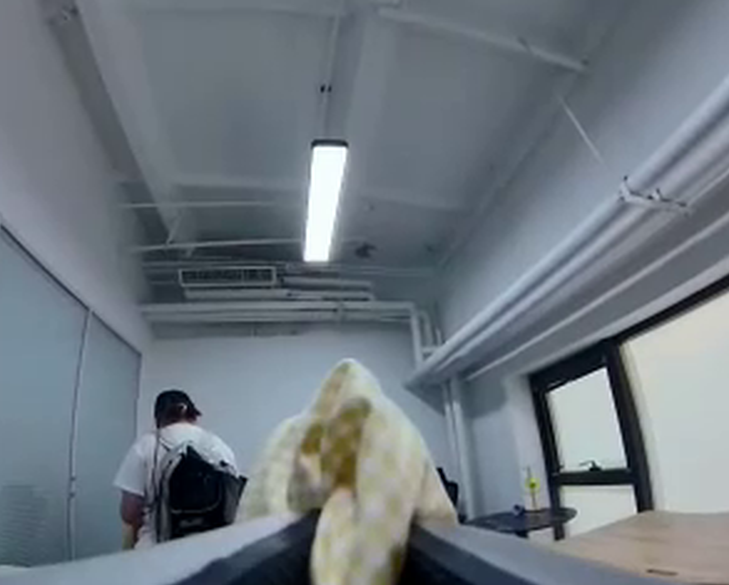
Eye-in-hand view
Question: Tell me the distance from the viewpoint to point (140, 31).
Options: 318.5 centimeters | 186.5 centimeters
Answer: 186.5 centimeters

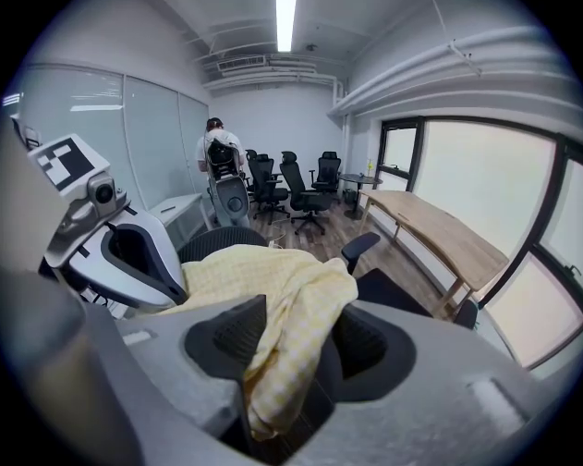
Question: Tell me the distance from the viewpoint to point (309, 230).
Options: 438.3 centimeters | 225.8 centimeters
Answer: 225.8 centimeters

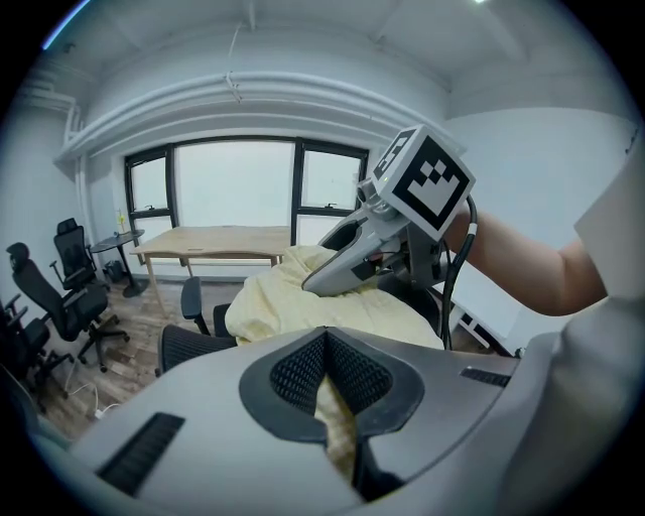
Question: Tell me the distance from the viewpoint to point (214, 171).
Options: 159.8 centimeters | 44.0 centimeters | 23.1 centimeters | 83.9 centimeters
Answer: 159.8 centimeters

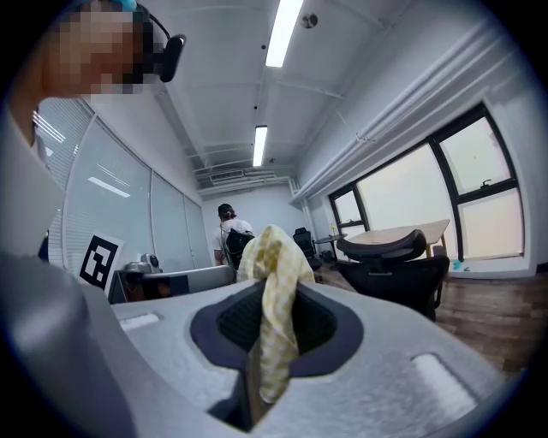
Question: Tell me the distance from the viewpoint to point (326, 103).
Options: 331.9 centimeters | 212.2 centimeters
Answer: 212.2 centimeters

